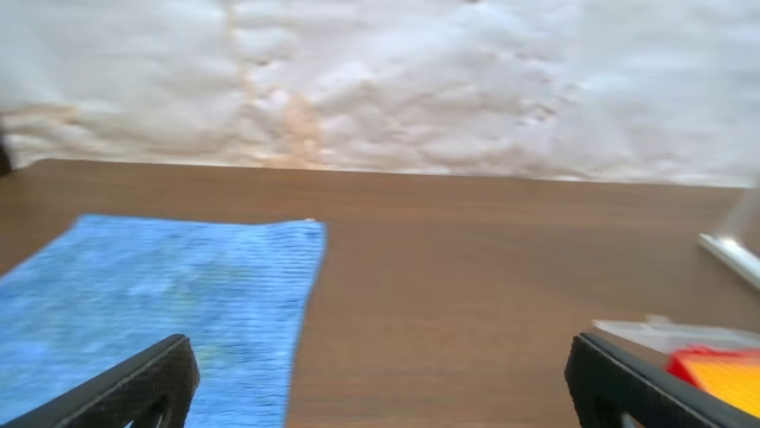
(1) Is the blue cloth at (138, 279) to your left, gripper-wise? (yes/no)
Solution: Yes
(2) What forward advance puts the fingertips level with the blue cloth at (138, 279)? Round it. Reply in plain English.
Solution: About 22 centimeters, forward only.
